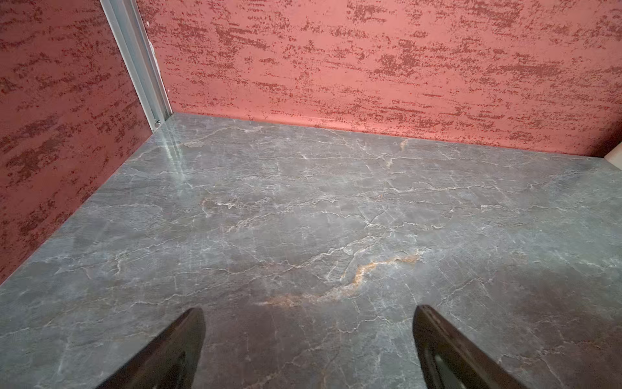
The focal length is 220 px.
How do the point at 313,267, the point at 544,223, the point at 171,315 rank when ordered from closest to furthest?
the point at 171,315 < the point at 313,267 < the point at 544,223

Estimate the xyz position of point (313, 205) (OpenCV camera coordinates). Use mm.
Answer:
(6, 14, 273)

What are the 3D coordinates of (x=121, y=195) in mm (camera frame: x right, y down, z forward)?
(-218, 3, 254)

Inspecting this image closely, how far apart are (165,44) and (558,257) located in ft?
2.030

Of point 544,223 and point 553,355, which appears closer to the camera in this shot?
point 553,355

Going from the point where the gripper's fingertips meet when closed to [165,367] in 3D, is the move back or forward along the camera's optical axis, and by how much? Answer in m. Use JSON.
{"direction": "back", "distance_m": 0.024}

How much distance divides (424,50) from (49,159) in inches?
21.12

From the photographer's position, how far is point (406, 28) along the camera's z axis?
340 mm

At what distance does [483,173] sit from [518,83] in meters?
0.177

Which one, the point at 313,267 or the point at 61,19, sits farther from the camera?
the point at 61,19

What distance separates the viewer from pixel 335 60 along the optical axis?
1.218 ft

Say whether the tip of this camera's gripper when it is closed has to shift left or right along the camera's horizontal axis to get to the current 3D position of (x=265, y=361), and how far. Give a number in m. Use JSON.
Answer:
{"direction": "left", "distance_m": 0.032}

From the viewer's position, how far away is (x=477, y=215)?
0.950ft

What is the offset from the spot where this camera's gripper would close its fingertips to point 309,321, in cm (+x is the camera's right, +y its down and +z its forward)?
(0.1, 5.0, 8.7)

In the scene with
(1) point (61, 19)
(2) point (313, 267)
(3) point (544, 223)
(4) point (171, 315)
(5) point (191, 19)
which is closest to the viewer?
(4) point (171, 315)

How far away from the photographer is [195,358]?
8.8cm

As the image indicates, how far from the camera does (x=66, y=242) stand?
20.9 centimetres

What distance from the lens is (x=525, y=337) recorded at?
0.190m

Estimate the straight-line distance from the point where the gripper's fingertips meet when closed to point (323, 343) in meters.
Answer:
0.098

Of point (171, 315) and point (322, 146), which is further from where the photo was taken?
point (322, 146)

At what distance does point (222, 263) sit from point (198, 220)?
6.1 cm

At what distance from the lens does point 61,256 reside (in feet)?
0.651

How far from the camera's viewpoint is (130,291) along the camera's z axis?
0.185 meters

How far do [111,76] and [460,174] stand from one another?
560 millimetres

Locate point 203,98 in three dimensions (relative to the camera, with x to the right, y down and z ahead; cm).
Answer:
(-20.1, -17.0, 41.9)

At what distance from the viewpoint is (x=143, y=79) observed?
371mm

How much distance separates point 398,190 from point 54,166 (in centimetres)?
43.6
